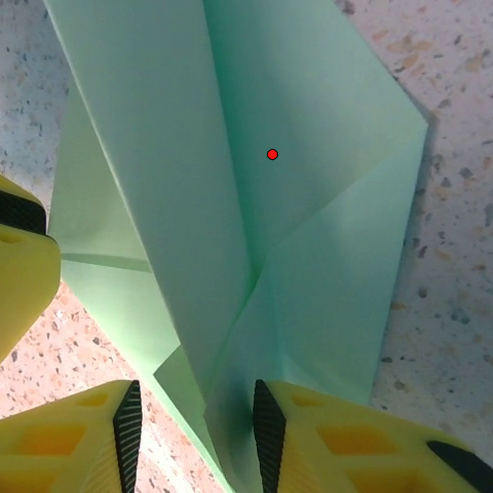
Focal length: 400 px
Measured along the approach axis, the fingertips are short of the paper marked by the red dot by 35 mm.
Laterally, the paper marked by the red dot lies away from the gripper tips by 19 mm right.
